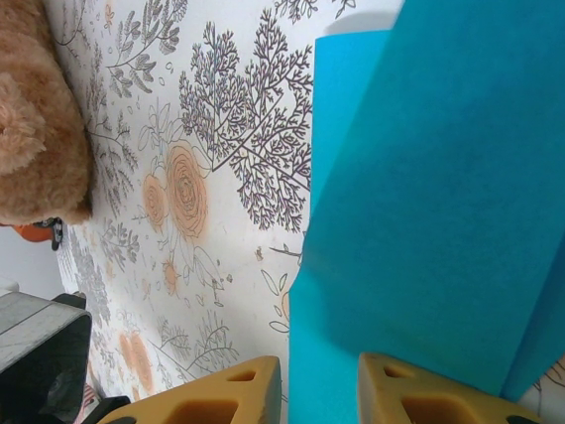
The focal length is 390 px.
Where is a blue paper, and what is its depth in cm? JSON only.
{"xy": [479, 125], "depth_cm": 6.4}
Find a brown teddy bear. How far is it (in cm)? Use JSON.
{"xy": [45, 153], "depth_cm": 23.6}
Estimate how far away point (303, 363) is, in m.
0.11
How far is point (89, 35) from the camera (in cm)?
22.9
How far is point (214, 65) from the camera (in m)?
0.13
